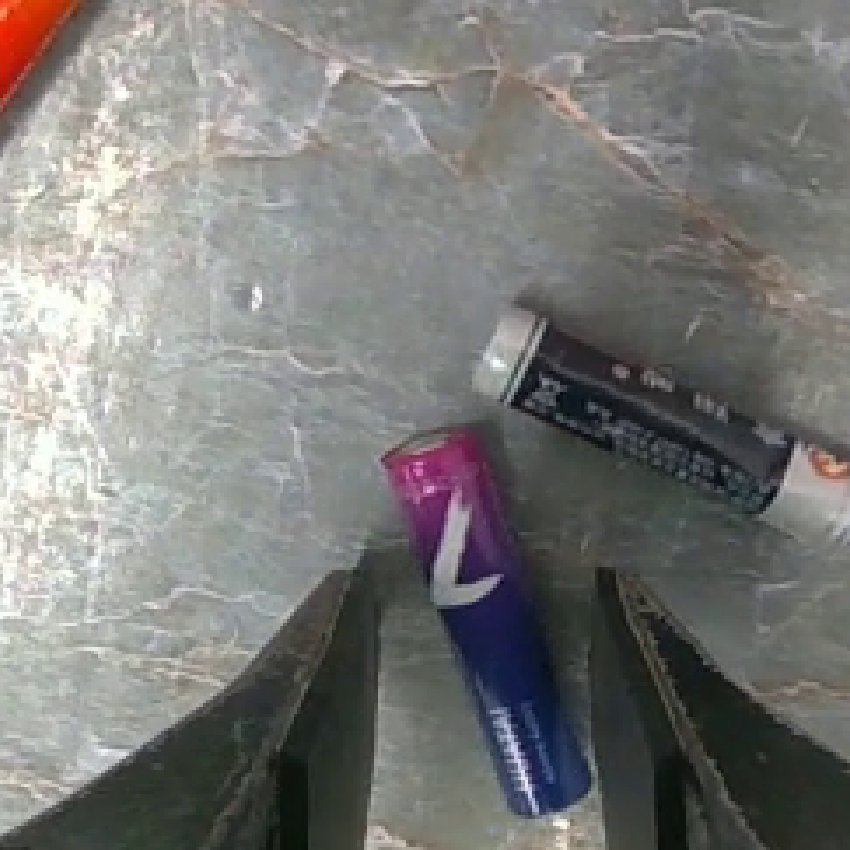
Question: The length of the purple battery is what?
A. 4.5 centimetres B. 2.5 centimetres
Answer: A

